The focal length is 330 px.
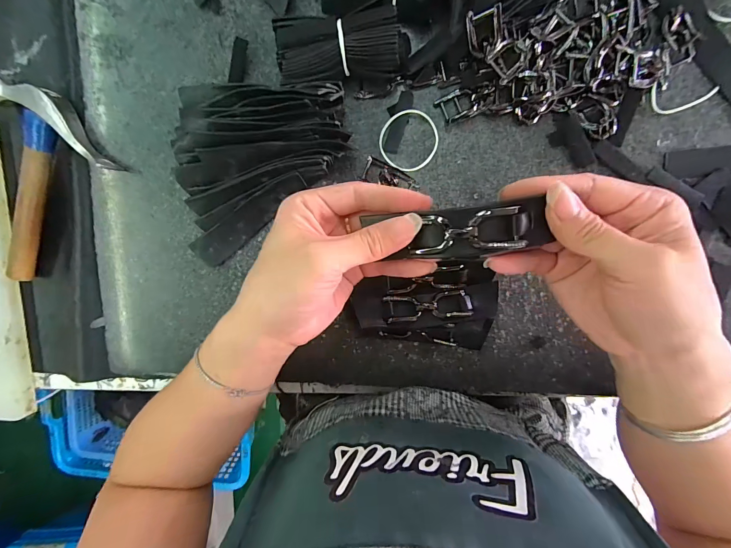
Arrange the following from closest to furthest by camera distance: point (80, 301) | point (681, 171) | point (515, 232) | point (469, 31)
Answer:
1. point (515, 232)
2. point (469, 31)
3. point (681, 171)
4. point (80, 301)

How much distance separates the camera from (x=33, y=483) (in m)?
1.386

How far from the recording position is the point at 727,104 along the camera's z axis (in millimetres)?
244

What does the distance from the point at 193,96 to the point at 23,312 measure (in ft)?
0.933

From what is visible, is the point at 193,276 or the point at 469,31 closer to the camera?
the point at 469,31

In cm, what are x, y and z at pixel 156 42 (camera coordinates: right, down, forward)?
(-17.3, -19.2, 27.3)

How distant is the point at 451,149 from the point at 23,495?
2.120m

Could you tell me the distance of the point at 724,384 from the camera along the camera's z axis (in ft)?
0.597

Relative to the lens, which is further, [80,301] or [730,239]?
[80,301]

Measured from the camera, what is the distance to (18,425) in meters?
1.302

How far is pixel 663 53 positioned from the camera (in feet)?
0.792

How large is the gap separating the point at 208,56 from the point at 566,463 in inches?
16.86

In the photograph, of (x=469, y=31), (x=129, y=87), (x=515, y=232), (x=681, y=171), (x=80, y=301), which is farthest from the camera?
(x=80, y=301)

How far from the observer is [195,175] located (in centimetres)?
26.0

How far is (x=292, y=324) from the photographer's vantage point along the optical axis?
194 mm

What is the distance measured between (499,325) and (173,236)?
0.297m

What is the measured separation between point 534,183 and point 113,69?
1.122 feet

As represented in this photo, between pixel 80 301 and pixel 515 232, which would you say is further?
pixel 80 301

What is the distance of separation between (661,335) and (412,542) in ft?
0.525

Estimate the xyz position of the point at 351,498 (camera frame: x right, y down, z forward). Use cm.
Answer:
(-0.7, 11.6, 17.0)

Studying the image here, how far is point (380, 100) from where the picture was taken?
0.874 feet

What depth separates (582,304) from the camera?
207mm

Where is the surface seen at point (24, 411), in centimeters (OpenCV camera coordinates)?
(-35.0, 14.1, 33.8)
